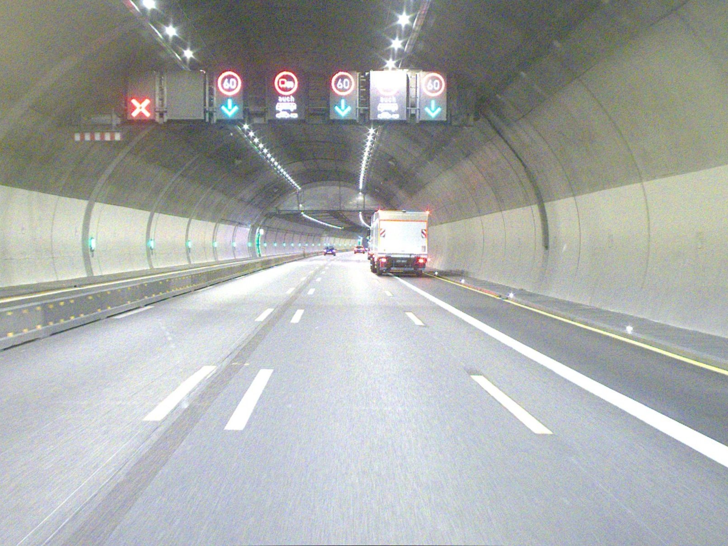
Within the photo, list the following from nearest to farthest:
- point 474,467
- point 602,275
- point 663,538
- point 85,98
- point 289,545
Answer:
1. point 289,545
2. point 663,538
3. point 474,467
4. point 602,275
5. point 85,98

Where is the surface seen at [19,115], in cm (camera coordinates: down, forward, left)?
(-406, 4042, 894)

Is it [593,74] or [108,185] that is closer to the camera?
[593,74]

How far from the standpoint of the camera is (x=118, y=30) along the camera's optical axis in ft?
132

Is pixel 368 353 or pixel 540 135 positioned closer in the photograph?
pixel 368 353

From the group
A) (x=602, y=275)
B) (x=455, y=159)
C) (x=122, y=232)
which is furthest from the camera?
(x=455, y=159)

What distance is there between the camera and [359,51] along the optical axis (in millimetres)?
52834

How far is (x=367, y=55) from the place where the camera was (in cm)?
5319

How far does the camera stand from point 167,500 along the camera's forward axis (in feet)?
30.6

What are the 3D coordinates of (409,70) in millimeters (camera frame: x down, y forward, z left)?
(-6176, 47929, -1412)

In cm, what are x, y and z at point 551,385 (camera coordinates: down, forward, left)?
(130, 1815, -218)

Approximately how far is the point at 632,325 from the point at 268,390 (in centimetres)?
1681

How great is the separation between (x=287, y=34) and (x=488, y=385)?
1293 inches

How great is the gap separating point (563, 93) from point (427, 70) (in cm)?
1004

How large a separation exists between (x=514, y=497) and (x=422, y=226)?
69.1m

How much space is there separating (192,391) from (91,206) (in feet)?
142

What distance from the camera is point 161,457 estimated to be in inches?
439

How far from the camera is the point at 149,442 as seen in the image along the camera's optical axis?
1197 cm

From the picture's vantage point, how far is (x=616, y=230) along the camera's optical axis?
4067 cm

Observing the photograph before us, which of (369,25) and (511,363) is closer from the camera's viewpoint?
(511,363)

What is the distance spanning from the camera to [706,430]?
1381 centimetres

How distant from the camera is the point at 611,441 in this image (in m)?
12.9

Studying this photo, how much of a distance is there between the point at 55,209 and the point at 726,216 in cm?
2872
